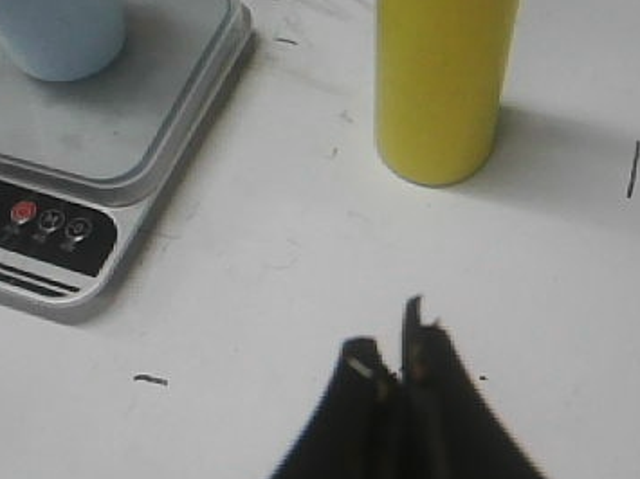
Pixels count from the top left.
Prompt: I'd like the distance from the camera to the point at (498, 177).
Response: 45.6 cm

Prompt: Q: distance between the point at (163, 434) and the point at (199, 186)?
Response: 12.8 cm

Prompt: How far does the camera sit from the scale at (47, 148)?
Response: 43.3 cm

